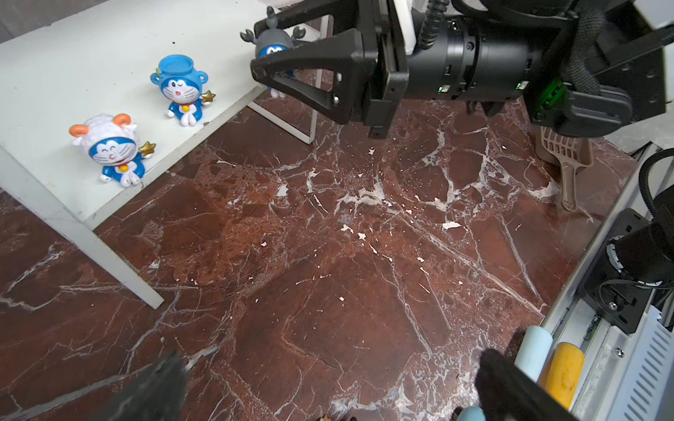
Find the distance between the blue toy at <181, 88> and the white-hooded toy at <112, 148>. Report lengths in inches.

roughly 2.5 in

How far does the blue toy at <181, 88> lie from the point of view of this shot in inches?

roughly 8.3 in

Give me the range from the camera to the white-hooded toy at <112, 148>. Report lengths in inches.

roughly 7.0 in

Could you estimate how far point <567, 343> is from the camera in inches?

roughly 13.8 in

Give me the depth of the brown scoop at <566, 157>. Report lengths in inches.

roughly 21.0 in

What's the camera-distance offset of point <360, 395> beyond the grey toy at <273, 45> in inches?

roughly 4.3 in

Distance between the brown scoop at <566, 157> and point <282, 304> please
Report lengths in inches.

roughly 21.2 in

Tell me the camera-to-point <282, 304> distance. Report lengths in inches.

roughly 13.6 in

